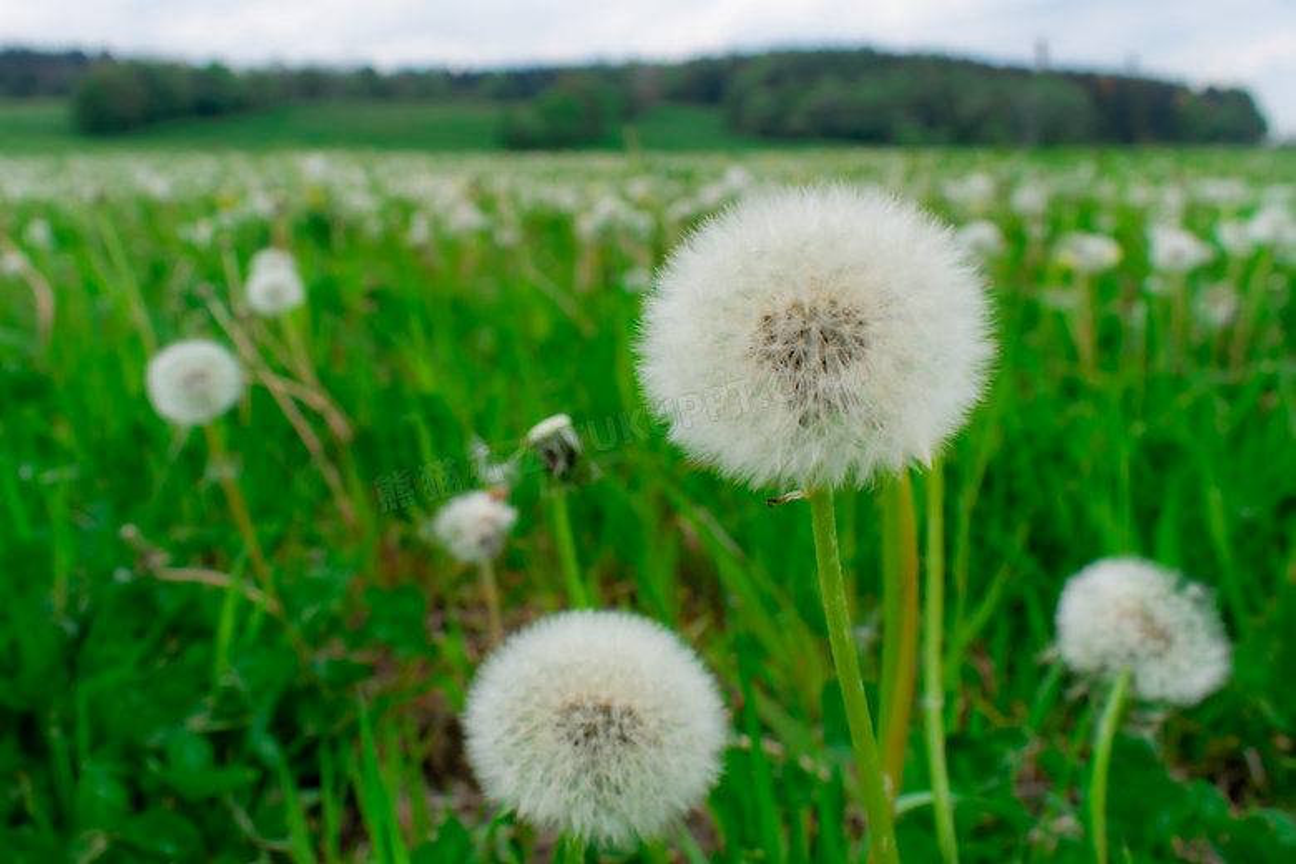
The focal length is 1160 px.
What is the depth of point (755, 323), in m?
0.147
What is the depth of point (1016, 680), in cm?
24.7
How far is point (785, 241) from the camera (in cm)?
14.8
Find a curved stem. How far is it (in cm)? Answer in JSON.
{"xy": [898, 627], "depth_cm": 18.9}
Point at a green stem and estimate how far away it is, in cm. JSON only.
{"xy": [932, 665], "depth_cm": 19.2}
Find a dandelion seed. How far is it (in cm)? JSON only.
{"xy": [814, 339], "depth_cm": 14.5}
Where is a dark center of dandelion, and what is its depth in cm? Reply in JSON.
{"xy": [813, 356], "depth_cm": 14.3}
